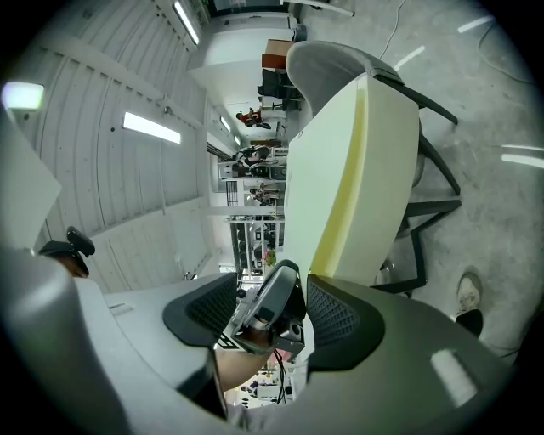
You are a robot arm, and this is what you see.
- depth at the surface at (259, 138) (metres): 4.48
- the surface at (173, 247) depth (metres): 2.32
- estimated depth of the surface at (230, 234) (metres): 3.37
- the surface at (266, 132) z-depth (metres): 4.33
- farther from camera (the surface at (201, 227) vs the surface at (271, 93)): surface at (201, 227)
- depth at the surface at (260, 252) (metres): 3.63
